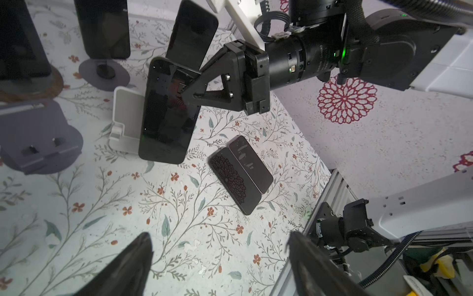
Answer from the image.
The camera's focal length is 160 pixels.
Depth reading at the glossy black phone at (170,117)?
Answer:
239mm
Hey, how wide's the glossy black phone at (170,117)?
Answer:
75mm
